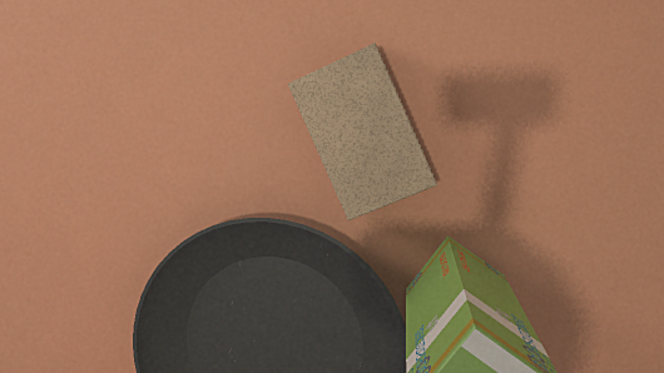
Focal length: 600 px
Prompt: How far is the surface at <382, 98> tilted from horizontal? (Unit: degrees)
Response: 0

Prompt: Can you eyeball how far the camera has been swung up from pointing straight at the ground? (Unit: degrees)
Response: 11

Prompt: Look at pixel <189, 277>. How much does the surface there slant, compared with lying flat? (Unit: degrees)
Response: 30

